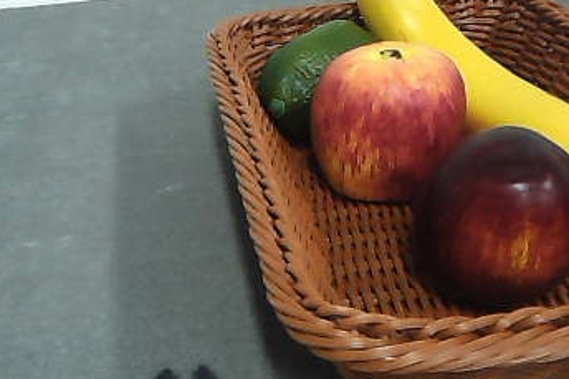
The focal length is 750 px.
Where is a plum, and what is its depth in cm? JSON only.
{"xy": [505, 214], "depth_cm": 26.3}
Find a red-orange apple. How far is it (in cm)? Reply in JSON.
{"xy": [387, 116], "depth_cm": 32.1}
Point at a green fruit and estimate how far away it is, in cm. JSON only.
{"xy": [306, 67], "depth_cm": 38.7}
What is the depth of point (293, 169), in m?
0.381
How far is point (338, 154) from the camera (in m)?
0.341
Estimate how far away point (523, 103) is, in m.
0.344
